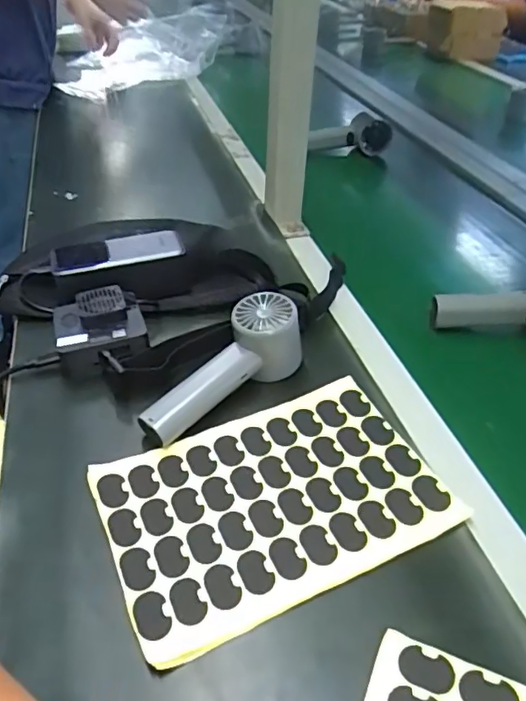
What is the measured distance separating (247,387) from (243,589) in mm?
179

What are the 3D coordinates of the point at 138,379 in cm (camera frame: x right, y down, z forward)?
(-10.3, 2.4, 46.6)

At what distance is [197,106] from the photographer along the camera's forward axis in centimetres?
110.1

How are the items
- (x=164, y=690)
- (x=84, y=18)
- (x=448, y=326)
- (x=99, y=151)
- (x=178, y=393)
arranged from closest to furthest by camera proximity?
(x=164, y=690) → (x=178, y=393) → (x=448, y=326) → (x=99, y=151) → (x=84, y=18)

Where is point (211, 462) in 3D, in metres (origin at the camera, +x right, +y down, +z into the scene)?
(-0.038, 0.083, 0.418)

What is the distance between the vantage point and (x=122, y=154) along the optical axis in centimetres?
105.6

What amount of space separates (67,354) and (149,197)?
648 millimetres

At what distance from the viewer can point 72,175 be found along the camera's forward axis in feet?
3.595

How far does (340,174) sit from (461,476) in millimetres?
667

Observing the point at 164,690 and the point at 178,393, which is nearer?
the point at 164,690

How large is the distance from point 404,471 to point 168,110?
38.50 inches

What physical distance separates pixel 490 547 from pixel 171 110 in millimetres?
1035

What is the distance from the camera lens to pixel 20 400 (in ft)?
1.603

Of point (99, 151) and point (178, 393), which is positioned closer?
point (178, 393)

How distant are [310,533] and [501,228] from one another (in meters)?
0.721

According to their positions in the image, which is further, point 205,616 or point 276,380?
point 276,380

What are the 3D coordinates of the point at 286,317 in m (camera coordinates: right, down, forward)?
(0.019, -0.027, 0.467)

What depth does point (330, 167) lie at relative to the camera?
0.938 m

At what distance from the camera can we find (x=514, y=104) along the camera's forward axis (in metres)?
1.195

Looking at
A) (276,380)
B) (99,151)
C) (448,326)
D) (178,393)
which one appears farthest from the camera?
(99,151)

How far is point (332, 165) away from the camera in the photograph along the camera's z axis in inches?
37.05

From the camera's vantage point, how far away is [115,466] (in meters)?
0.411

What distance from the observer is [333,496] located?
15.36 inches
